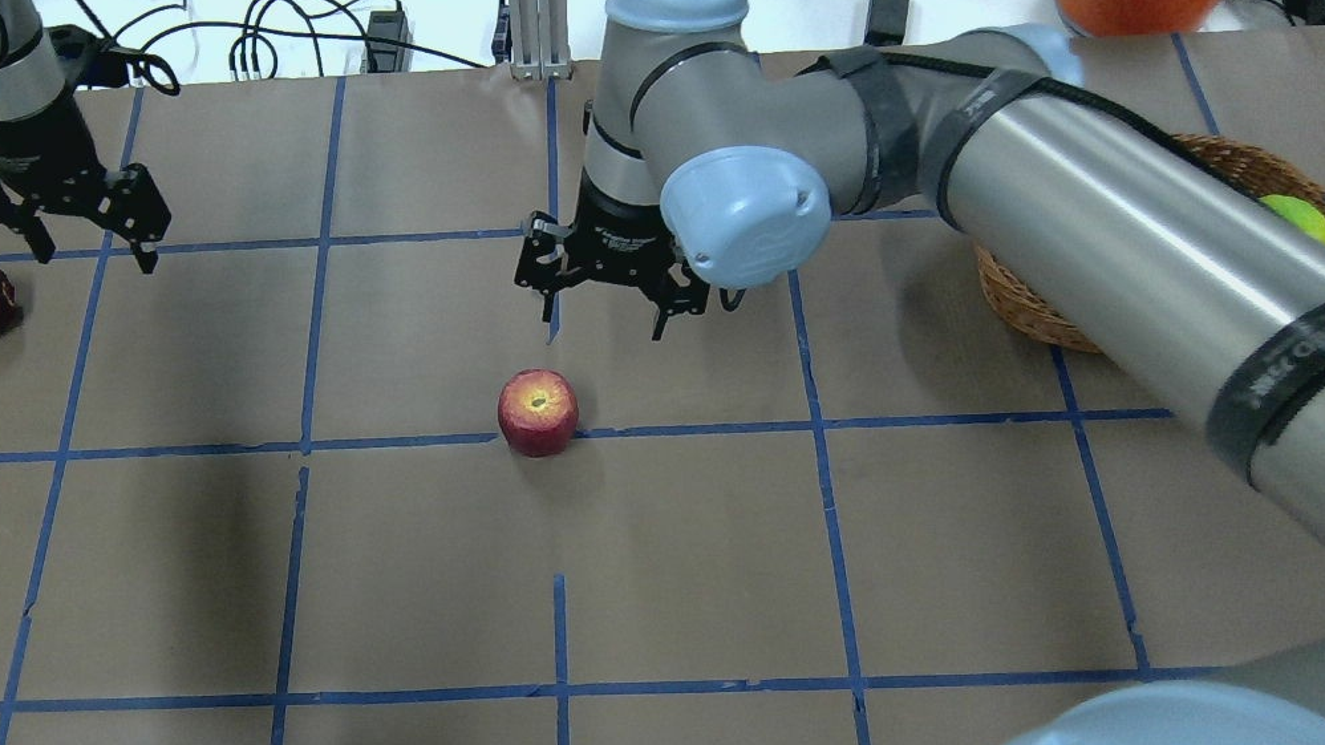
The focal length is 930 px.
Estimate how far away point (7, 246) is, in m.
1.016
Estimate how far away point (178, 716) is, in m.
0.796
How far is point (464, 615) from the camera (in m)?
0.820
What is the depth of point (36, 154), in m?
0.666
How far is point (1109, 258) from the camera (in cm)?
36.8
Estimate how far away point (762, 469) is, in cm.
86.0
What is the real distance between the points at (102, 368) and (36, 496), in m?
0.144
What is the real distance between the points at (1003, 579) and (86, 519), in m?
0.831
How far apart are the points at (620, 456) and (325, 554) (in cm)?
28.6
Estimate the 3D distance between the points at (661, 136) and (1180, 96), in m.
0.845
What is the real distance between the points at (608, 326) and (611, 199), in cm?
32.9
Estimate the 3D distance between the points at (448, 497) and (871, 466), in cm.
39.3
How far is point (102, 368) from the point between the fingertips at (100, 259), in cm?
17.6
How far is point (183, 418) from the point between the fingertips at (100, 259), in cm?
17.7
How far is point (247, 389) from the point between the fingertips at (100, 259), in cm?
18.5
